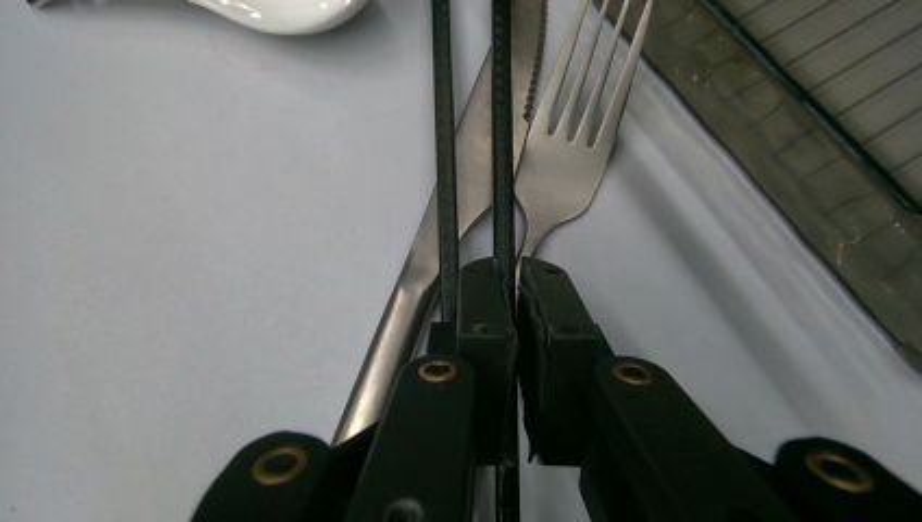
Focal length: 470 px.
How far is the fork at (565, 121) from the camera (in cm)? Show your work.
Real size ~ 2.3 cm
Endpoints: (538, 112), (615, 138)
Size in pixels = sqrt((615 - 538)**2 + (138 - 112)**2) = 81 px
Depth = focal length * real size / size in pixels = 470 * 2.3 / 81 = 13.3 cm
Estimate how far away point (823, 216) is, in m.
0.11
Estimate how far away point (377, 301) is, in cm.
12.7
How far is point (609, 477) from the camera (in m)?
0.06
